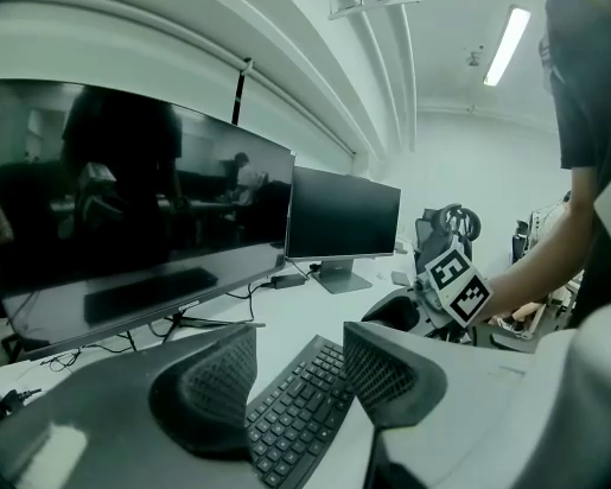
Input: Can you tell how far the spot at x=414, y=195 is from the camera? Tell me briefly.
Output: Somewhere near 2.645 metres.
Input: Can you tell how far the spot at x=430, y=132 is from the camera? Tell me briefly.
Output: Somewhere near 2.364 metres.
Input: Can you tell how far the spot at x=324, y=304 is from the camera? Tell me briefly.
Output: Somewhere near 0.581 metres.
Input: Can you tell how far the spot at x=388, y=93 is from the camera? Tell me briefly.
Output: Somewhere near 1.080 metres.
Input: Can you tell how far the spot at x=367, y=176 is from the camera? Tell me briefly.
Output: Somewhere near 2.100 metres.
